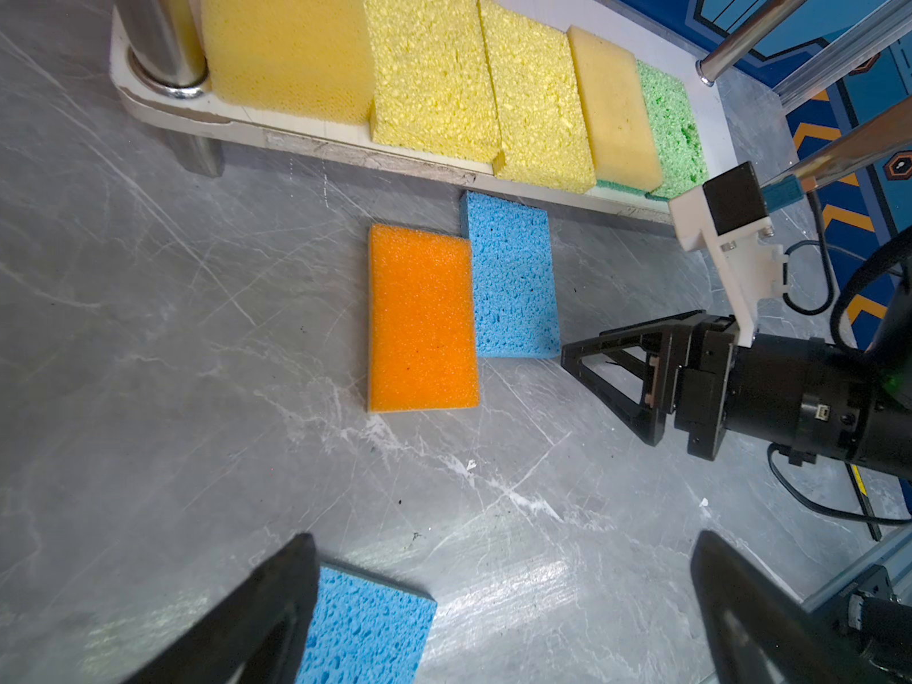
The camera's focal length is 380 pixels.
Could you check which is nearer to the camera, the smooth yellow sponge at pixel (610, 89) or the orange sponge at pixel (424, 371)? orange sponge
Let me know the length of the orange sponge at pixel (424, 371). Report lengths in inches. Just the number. 4.5
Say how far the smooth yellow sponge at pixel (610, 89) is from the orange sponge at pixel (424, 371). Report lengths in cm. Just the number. 24.8
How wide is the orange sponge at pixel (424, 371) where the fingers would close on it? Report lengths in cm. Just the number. 6.9
